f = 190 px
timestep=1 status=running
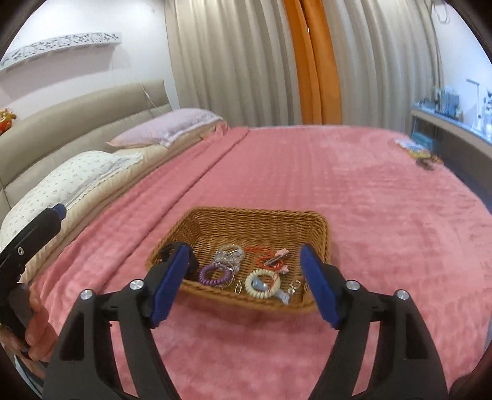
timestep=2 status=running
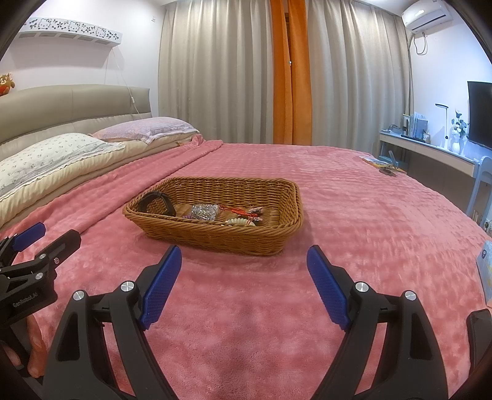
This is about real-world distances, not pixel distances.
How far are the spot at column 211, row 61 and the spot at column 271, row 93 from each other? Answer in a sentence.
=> The actual distance between the spot at column 211, row 61 and the spot at column 271, row 93 is close to 774 millimeters.
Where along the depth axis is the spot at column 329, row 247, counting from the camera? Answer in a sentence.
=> Relative to the camera, the spot at column 329, row 247 sits at a depth of 264 millimeters.
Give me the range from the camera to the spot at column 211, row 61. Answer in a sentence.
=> Measured from the camera, the spot at column 211, row 61 is 1659 millimeters away.
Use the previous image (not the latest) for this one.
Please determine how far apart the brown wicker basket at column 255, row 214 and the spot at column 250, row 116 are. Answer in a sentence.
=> The segment joining the brown wicker basket at column 255, row 214 and the spot at column 250, row 116 has a length of 1750 millimeters.
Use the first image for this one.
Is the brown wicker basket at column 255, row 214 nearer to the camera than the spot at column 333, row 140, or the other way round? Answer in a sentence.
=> Of the spot at column 333, row 140 and the brown wicker basket at column 255, row 214, the camera is closer to the brown wicker basket at column 255, row 214.
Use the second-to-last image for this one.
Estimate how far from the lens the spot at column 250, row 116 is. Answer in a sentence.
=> As far as I can tell, the spot at column 250, row 116 is 1858 millimeters from the camera.
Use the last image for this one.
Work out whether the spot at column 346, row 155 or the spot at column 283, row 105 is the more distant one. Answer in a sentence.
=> Of the spot at column 346, row 155 and the spot at column 283, row 105, the camera is farther from the spot at column 283, row 105.
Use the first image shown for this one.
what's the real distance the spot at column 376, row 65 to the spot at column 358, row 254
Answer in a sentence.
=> distance from the spot at column 376, row 65 to the spot at column 358, row 254 is roughly 1975 millimeters
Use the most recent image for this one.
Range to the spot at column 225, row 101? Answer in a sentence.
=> Relative to the camera, the spot at column 225, row 101 sits at a depth of 1833 millimeters.
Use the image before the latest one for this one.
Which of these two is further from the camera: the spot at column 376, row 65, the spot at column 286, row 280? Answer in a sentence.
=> From the camera's viewpoint, the farther of the spot at column 376, row 65 and the spot at column 286, row 280 is the spot at column 376, row 65.
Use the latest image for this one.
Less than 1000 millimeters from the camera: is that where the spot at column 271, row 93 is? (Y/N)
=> N
